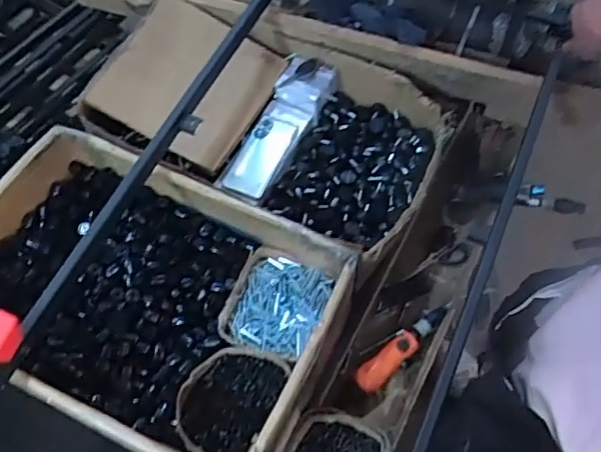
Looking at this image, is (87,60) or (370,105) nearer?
(370,105)

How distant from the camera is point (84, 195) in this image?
0.99 metres

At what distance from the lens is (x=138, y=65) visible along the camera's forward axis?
1109 millimetres

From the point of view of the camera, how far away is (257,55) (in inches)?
41.50

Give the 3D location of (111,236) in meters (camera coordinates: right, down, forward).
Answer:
(-0.295, 0.016, 0.932)

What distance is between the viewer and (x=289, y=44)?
3.456ft

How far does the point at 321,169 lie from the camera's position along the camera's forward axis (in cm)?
101.9

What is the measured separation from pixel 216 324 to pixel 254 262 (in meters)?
0.11

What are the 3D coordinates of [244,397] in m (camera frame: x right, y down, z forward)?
(-0.078, 0.238, 0.831)

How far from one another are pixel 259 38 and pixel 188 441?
2.167 ft

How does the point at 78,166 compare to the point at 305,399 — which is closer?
the point at 305,399

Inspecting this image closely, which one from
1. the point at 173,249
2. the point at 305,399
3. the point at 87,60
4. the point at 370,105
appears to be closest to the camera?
the point at 305,399

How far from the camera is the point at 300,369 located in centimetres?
73.5

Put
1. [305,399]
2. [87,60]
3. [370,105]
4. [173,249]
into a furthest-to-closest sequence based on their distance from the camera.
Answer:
[87,60] → [370,105] → [173,249] → [305,399]

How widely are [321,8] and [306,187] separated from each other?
0.30m

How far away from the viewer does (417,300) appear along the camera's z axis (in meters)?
1.00

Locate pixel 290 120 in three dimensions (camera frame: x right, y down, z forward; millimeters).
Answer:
(-18, -184, 1045)

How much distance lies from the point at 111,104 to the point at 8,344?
593 millimetres

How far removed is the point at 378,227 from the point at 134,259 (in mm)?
390

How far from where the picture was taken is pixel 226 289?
0.91m

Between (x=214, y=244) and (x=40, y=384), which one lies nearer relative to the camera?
(x=40, y=384)

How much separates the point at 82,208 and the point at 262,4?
1.407 feet

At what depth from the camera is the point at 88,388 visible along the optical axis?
85.5cm
